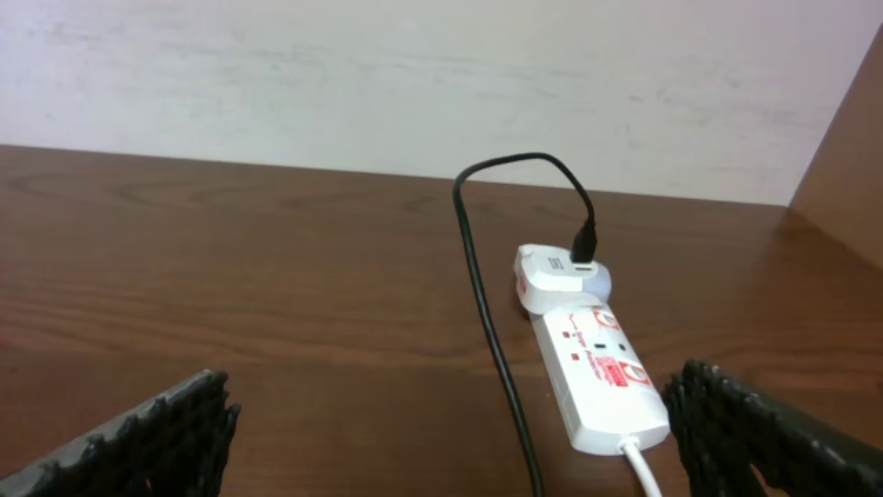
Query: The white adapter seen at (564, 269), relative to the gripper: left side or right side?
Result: Right
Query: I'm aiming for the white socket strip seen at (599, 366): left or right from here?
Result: Right
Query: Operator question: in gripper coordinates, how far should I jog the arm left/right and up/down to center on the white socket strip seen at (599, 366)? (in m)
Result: 0.106 m to the right, 0.125 m down
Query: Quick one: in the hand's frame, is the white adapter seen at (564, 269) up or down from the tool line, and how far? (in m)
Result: 0.094 m down
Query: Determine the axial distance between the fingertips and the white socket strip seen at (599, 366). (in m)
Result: 0.166 m
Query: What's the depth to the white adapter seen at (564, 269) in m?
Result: 0.356 m
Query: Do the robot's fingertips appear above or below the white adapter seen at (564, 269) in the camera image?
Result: Below
